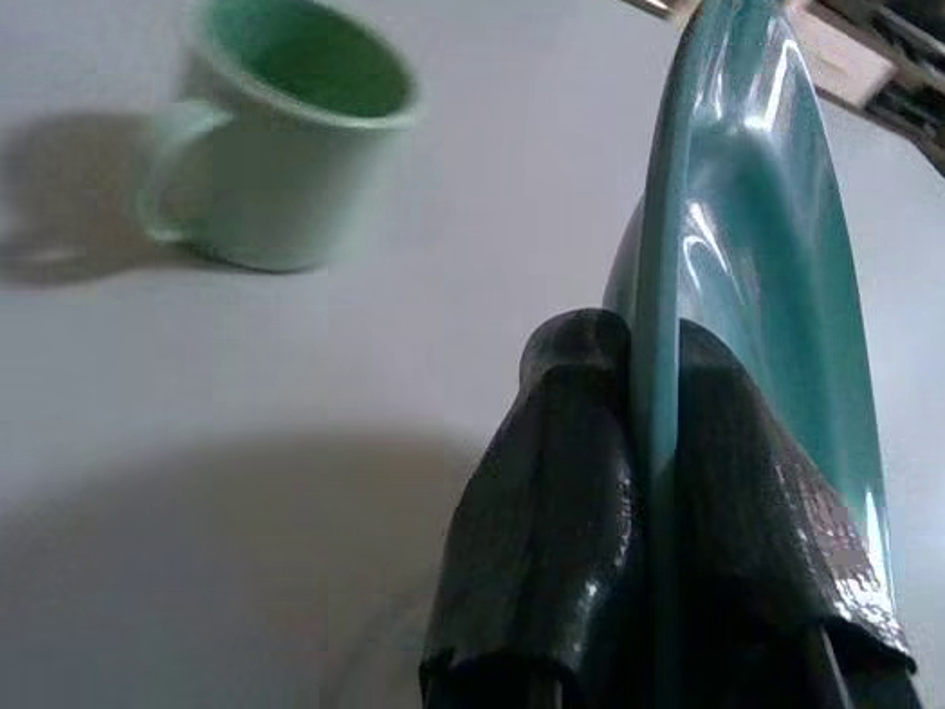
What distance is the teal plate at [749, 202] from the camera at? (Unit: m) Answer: about 0.200 m
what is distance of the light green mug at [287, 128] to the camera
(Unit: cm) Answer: about 23.6 cm
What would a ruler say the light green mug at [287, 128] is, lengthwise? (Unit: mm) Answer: about 108 mm
